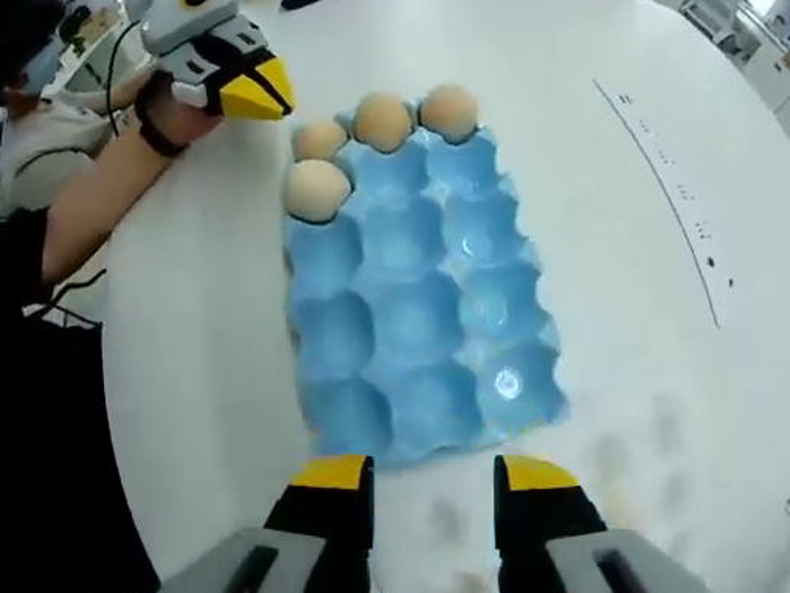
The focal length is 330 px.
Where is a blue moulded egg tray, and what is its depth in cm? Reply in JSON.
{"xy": [427, 339], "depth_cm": 18.2}
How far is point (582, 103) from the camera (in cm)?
26.5
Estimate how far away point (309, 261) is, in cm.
19.1
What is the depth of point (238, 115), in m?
0.167
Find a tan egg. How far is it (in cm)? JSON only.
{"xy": [384, 121], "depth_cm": 19.7}
